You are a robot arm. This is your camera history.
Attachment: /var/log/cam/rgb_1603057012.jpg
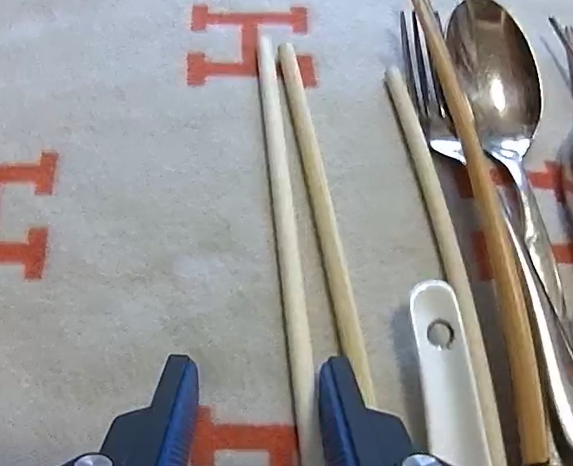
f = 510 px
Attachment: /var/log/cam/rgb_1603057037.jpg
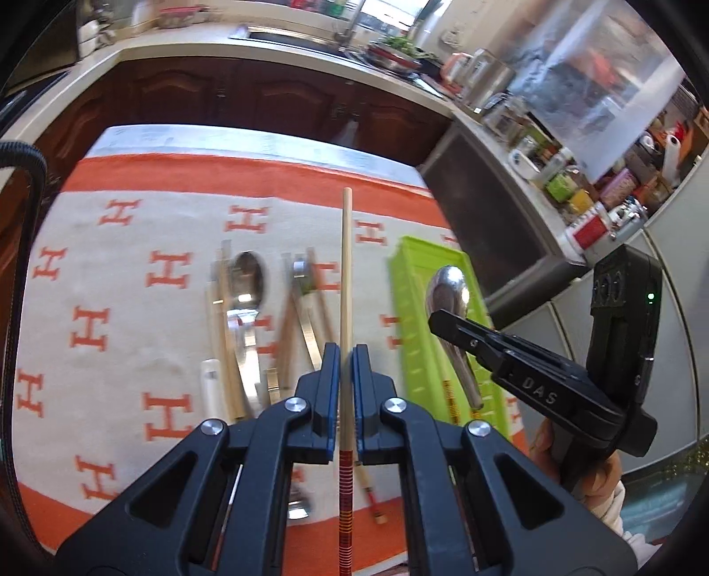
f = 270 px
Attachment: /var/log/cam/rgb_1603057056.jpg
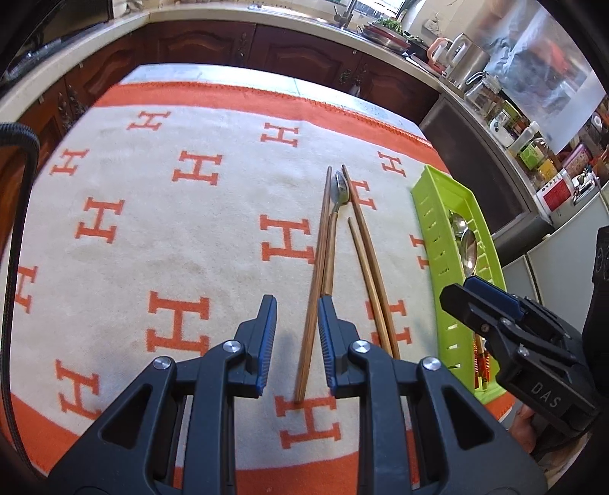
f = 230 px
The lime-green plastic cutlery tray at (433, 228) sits 24.5 cm from the camera.
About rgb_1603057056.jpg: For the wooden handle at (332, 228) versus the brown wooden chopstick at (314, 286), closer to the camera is the brown wooden chopstick.
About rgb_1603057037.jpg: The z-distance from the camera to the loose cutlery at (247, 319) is 25.1 cm.
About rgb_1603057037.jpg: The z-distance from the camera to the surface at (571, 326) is 51.0 cm.
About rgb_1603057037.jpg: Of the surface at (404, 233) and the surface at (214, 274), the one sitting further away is the surface at (404, 233).
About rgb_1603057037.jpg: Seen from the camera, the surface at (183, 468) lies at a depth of 4.6 cm.
